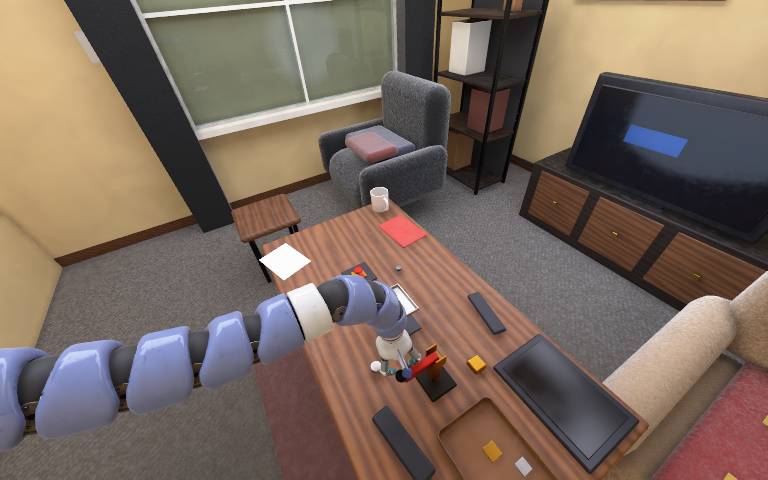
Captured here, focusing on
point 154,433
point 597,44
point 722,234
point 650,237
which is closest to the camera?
point 154,433

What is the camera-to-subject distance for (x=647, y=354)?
1012mm

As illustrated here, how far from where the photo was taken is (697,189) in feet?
5.176

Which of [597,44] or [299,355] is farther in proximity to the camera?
[597,44]

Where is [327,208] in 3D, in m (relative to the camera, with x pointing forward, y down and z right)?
(2.901, -0.310, -0.556)

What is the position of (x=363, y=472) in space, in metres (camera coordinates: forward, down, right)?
(0.713, 0.562, -0.050)

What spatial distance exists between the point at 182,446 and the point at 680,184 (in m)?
2.939

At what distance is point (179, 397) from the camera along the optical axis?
408 millimetres

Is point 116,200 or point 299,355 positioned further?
point 116,200

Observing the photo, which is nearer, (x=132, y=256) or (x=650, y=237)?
(x=650, y=237)

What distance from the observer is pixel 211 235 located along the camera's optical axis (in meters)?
2.681

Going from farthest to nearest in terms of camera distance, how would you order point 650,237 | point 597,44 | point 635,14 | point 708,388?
point 597,44, point 635,14, point 650,237, point 708,388

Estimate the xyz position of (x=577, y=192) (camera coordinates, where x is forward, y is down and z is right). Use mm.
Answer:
(2101, -338, 1378)

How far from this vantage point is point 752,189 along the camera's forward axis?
1.408 meters

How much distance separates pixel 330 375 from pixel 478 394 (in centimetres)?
43.4

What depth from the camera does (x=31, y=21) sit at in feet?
5.649

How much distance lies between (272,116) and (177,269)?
4.866ft

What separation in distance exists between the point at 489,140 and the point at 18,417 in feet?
9.354

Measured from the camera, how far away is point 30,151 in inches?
79.03

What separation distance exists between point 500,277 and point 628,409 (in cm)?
136.6

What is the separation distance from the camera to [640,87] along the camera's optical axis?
64.43 inches

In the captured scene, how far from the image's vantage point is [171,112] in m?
2.115

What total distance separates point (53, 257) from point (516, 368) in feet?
11.313
